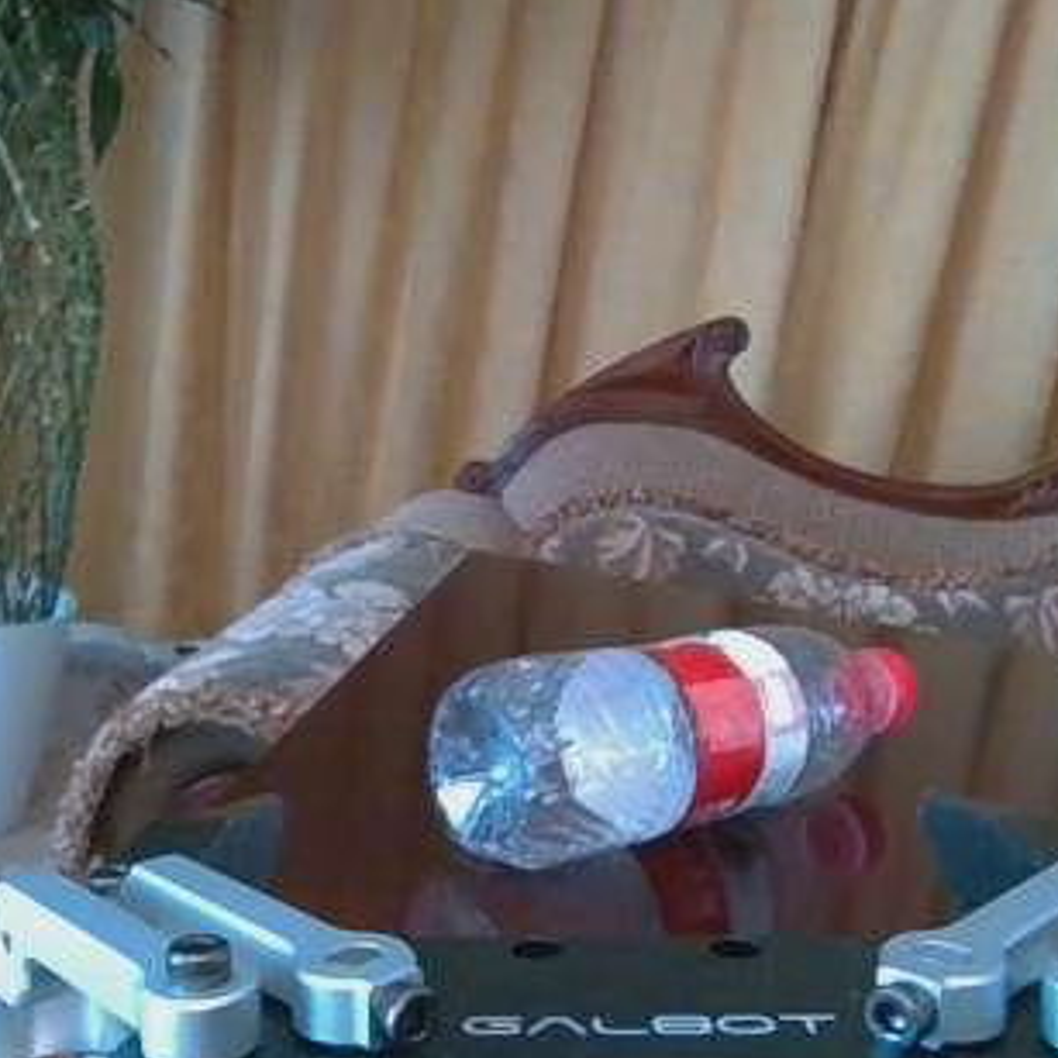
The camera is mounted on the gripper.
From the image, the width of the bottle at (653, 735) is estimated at 6.0 cm.
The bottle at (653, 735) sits 41.8 cm from the camera.
